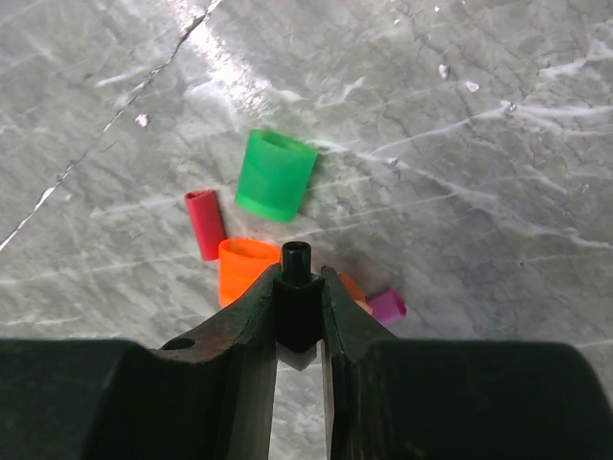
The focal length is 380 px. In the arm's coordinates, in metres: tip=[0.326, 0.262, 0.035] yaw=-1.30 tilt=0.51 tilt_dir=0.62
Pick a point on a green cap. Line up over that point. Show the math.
Green cap: pixel (278, 163)
Spot straight below the gripper: (300, 274)
Offset right in the picture ≈ -0.009 m
Offset up in the picture ≈ 0.043 m
Picture right, in the arm's axes = (cos(yaw), sin(yaw)) = (cos(-1.30), sin(-1.30)) = (0.267, -0.964)
Picture up, in the arm's axes = (-sin(yaw), cos(yaw)) = (0.964, 0.267)
Move = offset right × picture right + offset up × picture up = -0.009 × (0.267, -0.964) + 0.043 × (0.964, 0.267) = (0.039, 0.020) m
Target = tip + move = (0.326, 0.262) + (0.039, 0.020) = (0.365, 0.282) m
Distance to move = √(0.039² + 0.020²) = 0.044 m
Lined up already (within 0.02 m)? 0.044 ≥ 0.02, so no
